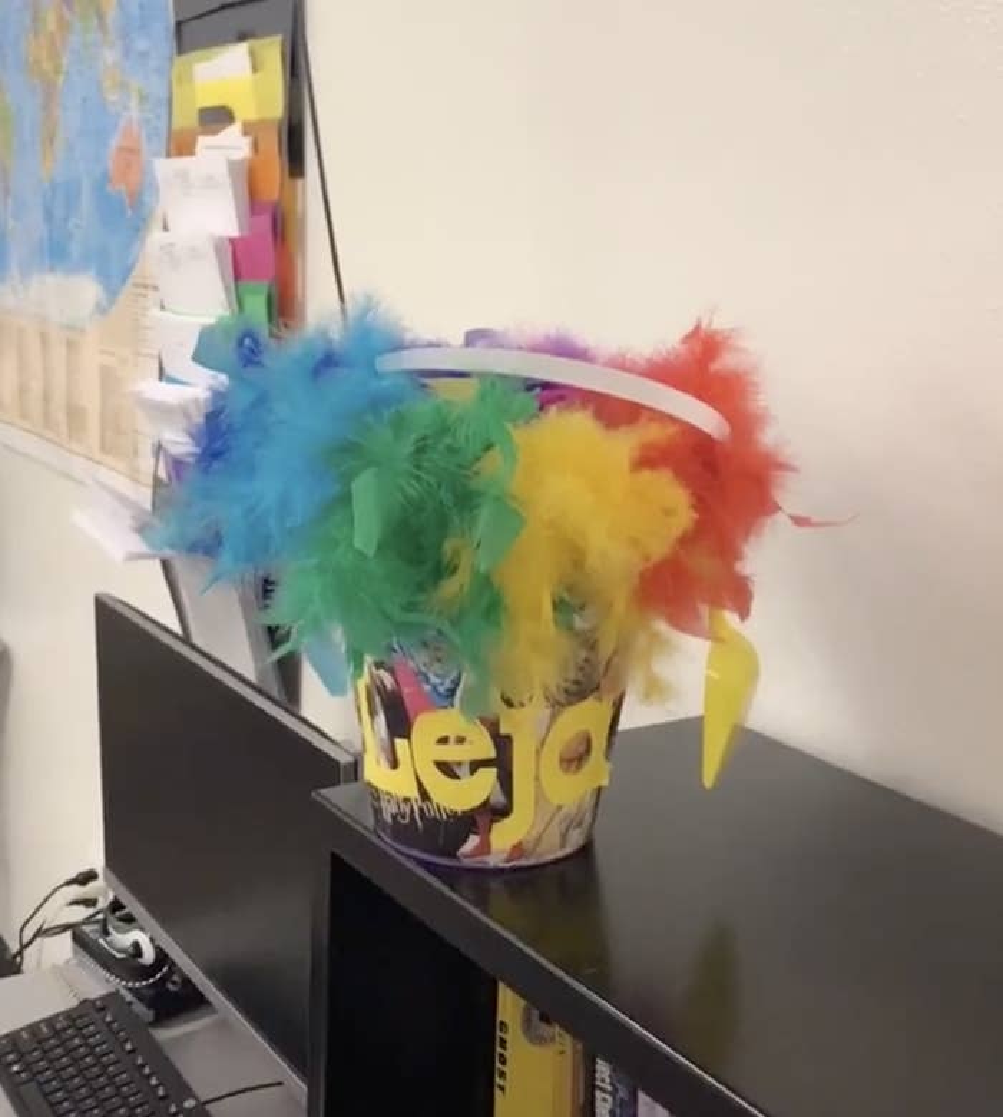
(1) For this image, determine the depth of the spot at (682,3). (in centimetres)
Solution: about 155.6 centimetres
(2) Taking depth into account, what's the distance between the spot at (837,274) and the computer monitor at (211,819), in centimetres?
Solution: about 84.3 centimetres
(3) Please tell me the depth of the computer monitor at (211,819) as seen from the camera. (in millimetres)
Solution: about 2005 millimetres
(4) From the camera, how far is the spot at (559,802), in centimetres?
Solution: about 131.2 centimetres
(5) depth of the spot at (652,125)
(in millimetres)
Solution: about 1596 millimetres
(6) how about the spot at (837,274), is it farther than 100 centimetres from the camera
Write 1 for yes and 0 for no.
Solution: 1
